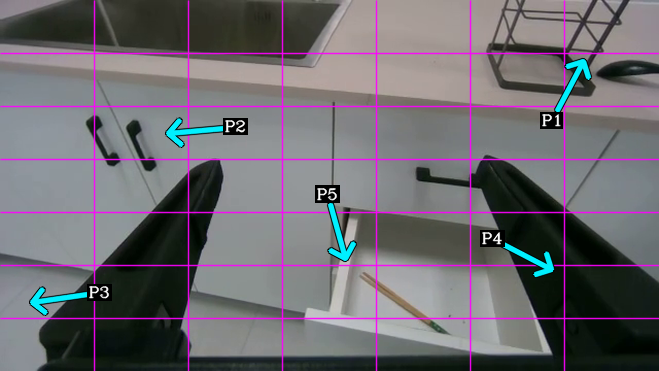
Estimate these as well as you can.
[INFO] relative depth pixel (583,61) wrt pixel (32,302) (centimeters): -49
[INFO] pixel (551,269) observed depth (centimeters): 9
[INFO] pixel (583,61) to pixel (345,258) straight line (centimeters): 51
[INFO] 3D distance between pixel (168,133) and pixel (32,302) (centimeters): 90
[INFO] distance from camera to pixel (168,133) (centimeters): 58
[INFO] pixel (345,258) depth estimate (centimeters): 58
